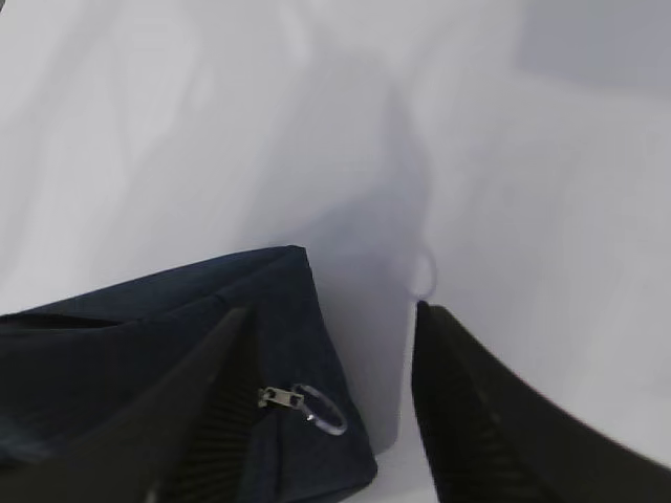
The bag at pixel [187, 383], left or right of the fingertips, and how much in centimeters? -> 2.4 cm left
